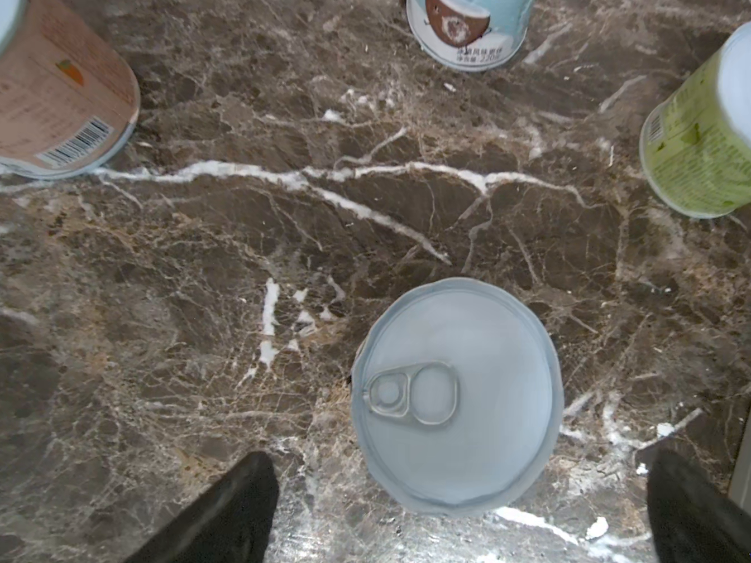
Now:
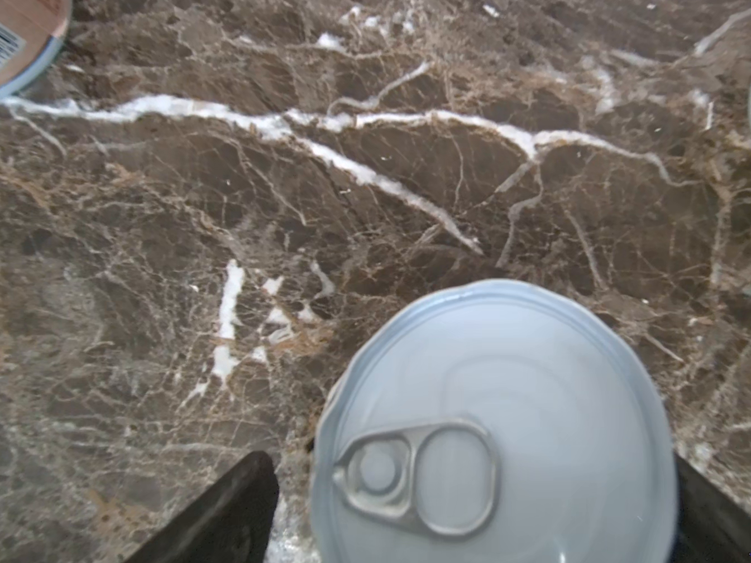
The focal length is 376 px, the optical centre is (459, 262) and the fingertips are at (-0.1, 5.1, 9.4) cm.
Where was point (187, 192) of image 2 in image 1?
[233, 231]
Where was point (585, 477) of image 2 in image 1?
[510, 389]
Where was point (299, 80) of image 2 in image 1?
[311, 144]
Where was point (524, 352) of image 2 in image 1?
[474, 321]
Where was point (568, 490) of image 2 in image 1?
[500, 397]
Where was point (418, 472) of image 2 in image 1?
[412, 391]
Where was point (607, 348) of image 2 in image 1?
[522, 315]
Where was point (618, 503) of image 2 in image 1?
[529, 402]
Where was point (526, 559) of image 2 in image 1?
[476, 437]
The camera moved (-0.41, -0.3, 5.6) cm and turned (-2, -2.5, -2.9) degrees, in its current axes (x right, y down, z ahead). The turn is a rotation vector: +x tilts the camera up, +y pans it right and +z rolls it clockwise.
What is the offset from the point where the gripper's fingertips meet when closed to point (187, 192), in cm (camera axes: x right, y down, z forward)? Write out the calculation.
Match in image 1: (233, 231)
Lens distortion: small
Corrected for the turn = (233, 231) rotated by (2, 2.5, 2.9) degrees = (256, 208)
Disparity in x = 256 - 187 = 69 px
Pixels from centre = 256 - 459 = -203 px
Depth = (focal length · move right - pixels from centre · move ahead) / disparity = (376 · (-0.41) - (-203) · 5.6) / 69 = (-154.16 - (-1136.8)) / 69 = 982.64 / 69 = 14.2 cm
Right of the camera ≈ -10.3 cm
Down from the camera ≈ -2.5 cm
Offset = (right, down, depth) - fingertips = (-10.3, -2.5, 14.2) - (-0.1, 5.1, 9.4) = (-10.2, -7.6, 4.8) cm
Between the fingers? no
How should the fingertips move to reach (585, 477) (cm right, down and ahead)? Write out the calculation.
Match in image 1: (510, 389)
Lens distortion: small
Corrected for the turn = (510, 389) rotated by (2, 2.5, 2.9) degrees = (520, 378)
Disparity in y = 378 - 477 = -99 px
Pixels from centre = 378 - 262 = 116 px
Depth = (focal length · move down - pixels from centre · move ahead) / disparity = (376 · (-0.3) - 116 · 5.6) / (-99) = (-112.8 - 649.6) / (-99) = -762.4 / (-99) = 7.7 cm
Right of the camera ≈ 2.6 cm
Down from the camera ≈ 4.1 cm
Offset = (right, down, depth) - fingertips = (2.6, 4.1, 7.7) - (-0.1, 5.1, 9.4) = (2.7, -1.0, -1.7) cm
Between the fingers? maybe
